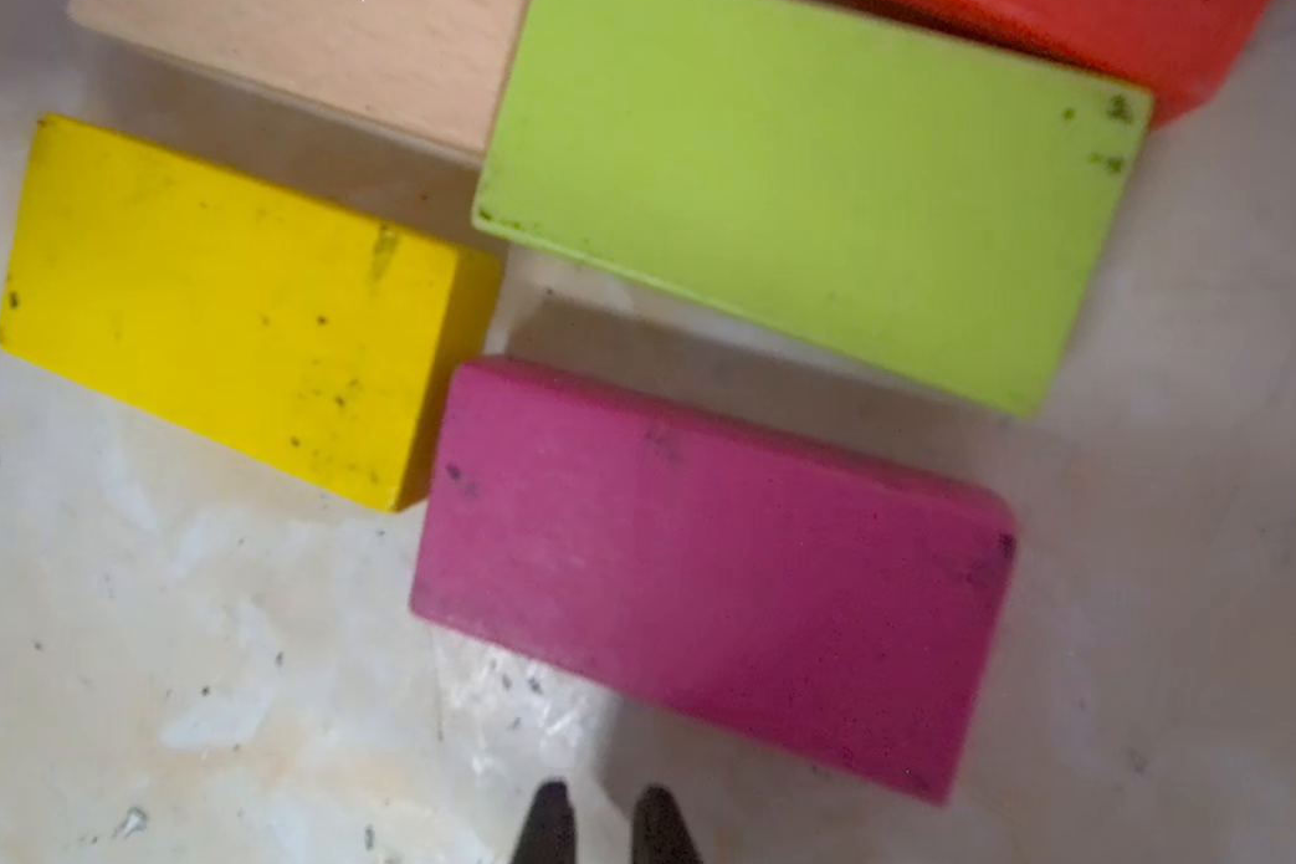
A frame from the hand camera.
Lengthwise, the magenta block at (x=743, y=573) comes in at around 60 mm.
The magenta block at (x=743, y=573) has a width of 30 mm.
